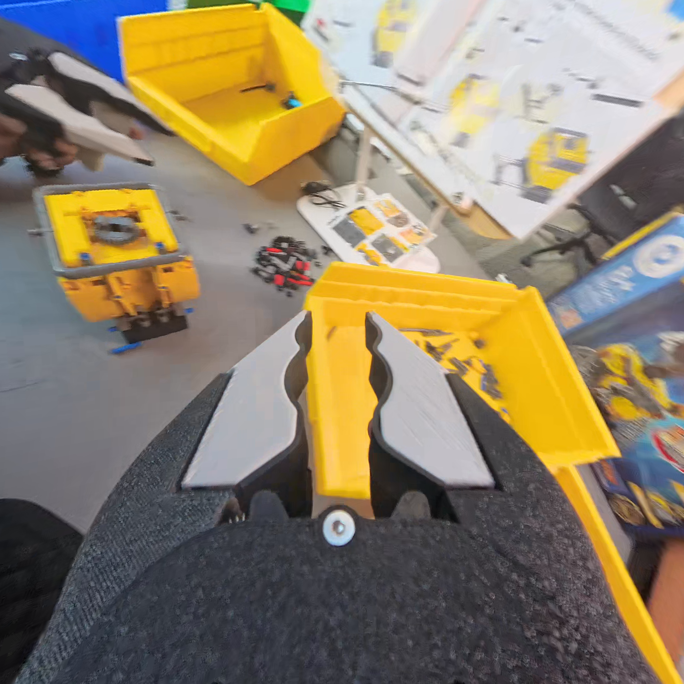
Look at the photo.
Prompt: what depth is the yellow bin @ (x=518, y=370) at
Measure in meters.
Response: 0.385 meters.

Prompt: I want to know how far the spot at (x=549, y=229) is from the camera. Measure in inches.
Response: 79.8 inches.

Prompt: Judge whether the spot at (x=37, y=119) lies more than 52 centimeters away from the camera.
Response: No.

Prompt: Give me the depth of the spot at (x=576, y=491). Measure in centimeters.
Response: 25.8 centimeters.

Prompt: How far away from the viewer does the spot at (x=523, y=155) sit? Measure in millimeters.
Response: 271 millimeters.

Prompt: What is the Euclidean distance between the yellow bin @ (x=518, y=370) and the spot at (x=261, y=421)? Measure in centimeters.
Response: 40.3 centimeters.

